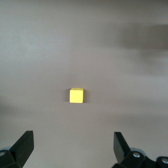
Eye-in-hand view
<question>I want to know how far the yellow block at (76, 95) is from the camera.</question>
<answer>around 51.7 cm</answer>
